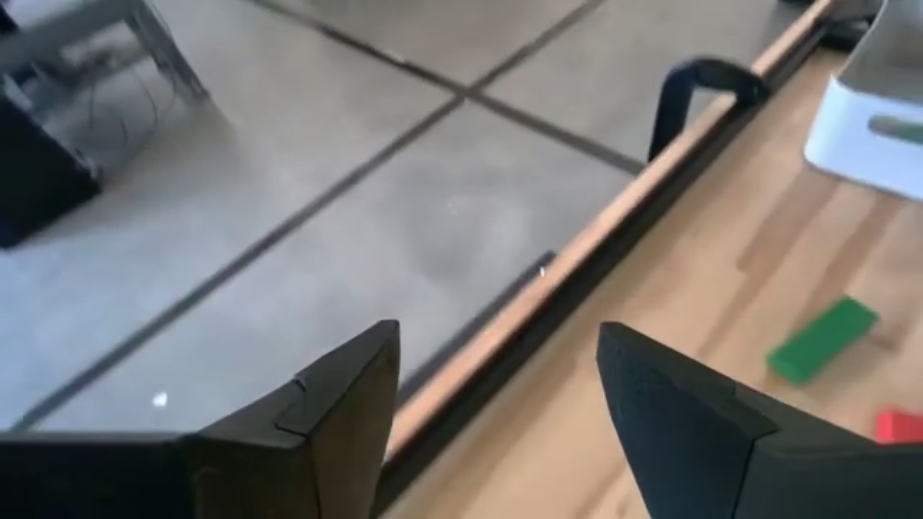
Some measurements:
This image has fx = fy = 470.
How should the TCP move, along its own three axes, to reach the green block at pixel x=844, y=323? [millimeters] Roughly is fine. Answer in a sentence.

Move 250 mm to the right, 92 mm down and 189 mm forward.

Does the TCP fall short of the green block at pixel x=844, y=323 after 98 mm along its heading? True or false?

True.

